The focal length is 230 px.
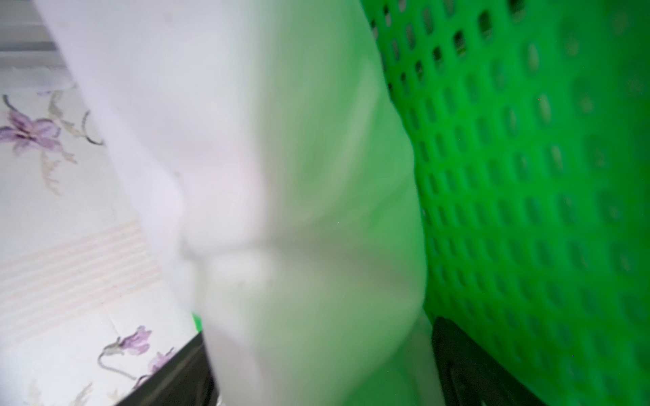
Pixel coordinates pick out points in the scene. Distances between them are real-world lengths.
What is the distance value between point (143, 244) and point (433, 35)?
6.93 inches

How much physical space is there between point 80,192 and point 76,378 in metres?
0.100

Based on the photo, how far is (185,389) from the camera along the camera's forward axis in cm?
7.1

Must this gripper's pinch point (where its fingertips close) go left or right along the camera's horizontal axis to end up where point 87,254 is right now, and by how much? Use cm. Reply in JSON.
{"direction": "left", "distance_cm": 13.8}

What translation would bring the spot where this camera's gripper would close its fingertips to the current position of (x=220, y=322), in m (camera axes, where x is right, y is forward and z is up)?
(-0.031, -0.030, 0.019)

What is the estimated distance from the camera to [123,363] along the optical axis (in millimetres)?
138

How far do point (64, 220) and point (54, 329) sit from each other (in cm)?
5.7

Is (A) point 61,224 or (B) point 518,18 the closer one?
(B) point 518,18

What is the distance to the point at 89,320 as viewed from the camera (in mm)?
132

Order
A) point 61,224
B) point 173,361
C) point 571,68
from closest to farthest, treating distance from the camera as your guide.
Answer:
point 571,68 → point 173,361 → point 61,224

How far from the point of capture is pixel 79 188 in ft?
0.420

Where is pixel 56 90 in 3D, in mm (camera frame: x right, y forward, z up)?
(-145, 122, 56)

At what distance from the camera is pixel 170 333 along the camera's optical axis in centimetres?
14.8

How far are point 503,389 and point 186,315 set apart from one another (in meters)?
0.167

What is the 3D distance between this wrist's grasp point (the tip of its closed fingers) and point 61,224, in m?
0.155

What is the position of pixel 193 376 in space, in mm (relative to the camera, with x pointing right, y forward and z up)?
(-42, 73, -52)

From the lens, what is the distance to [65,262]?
0.128 metres

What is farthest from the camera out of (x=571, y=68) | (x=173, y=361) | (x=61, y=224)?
(x=61, y=224)

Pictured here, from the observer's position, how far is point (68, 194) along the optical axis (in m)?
0.126

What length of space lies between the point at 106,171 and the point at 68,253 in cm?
4.7

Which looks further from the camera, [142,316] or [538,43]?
[142,316]

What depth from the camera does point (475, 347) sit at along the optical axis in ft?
0.249

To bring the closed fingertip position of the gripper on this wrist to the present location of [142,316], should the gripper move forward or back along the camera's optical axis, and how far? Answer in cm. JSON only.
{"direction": "forward", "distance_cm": 4.6}

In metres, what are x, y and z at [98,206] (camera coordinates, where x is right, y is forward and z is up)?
(-0.132, 0.132, -0.003)

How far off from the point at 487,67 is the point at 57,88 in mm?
197

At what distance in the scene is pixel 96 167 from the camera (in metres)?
0.131
